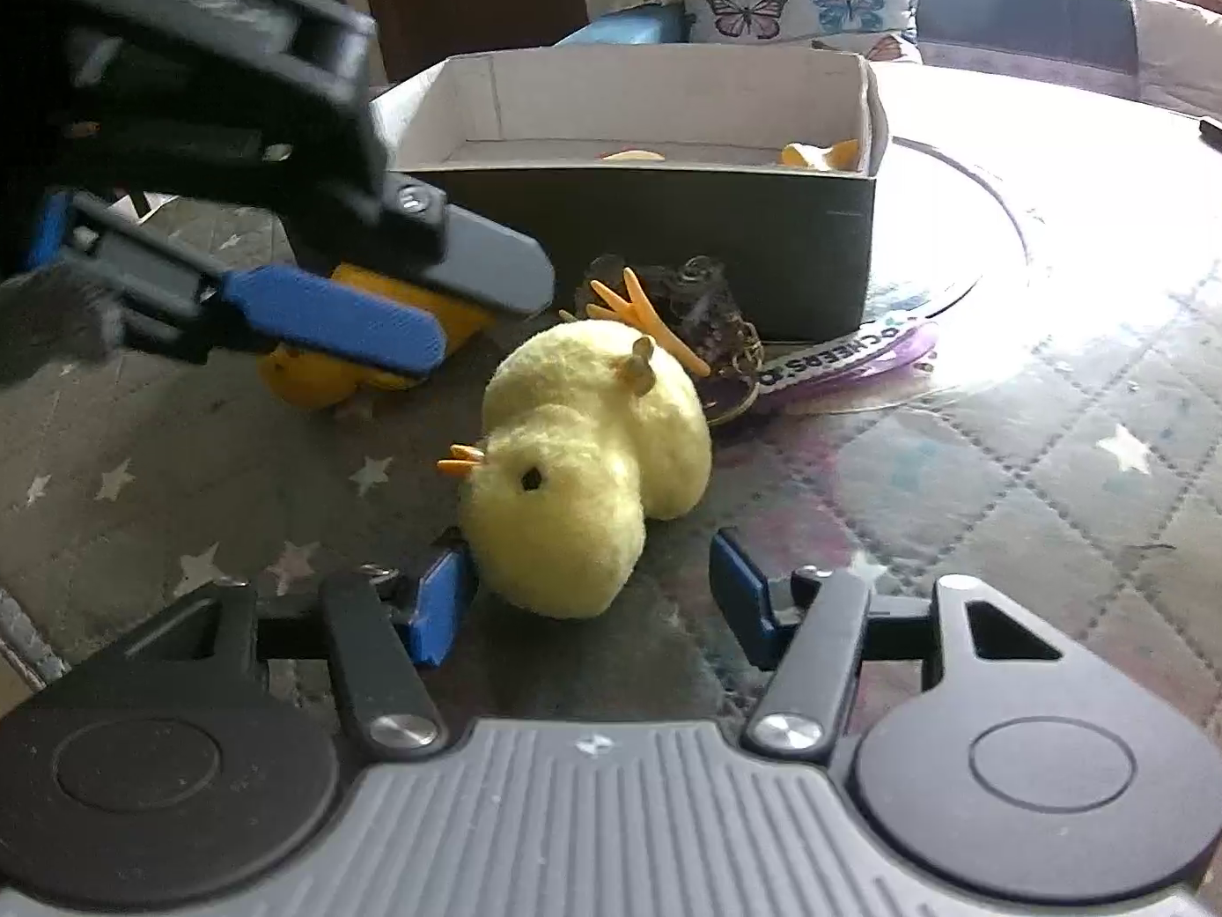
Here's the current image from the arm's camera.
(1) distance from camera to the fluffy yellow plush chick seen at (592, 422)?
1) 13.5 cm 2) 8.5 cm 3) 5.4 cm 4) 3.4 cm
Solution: 1
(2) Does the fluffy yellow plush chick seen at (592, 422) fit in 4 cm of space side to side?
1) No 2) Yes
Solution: 1
